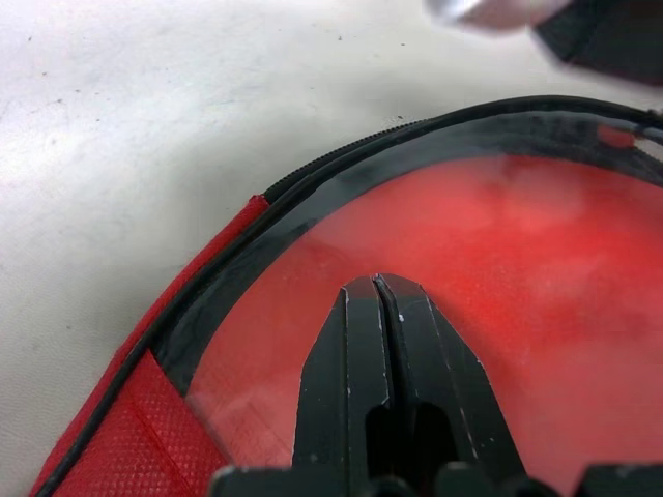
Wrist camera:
The spot at pixel (88, 296) has a depth from the camera of 109 millimetres.
The real-world distance between the spot at pixel (433, 172) and the spot at pixel (447, 400) is approximately 82 millimetres.
Measured from the camera, the farther of the spot at pixel (115, 170) and the spot at pixel (447, 400) is the spot at pixel (115, 170).
From the camera's viewpoint, the farther of the spot at pixel (190, 33) and the spot at pixel (433, 172) is the spot at pixel (190, 33).
The spot at pixel (598, 303) sits 108 millimetres from the camera.
From the viewpoint of this photo, the spot at pixel (260, 221) is 110 millimetres away.
Taking depth into account, the spot at pixel (260, 221) and the spot at pixel (88, 296) are 51 millimetres apart.
The actual distance between the spot at pixel (598, 303) and the spot at pixel (115, 170) is close to 149 millimetres.
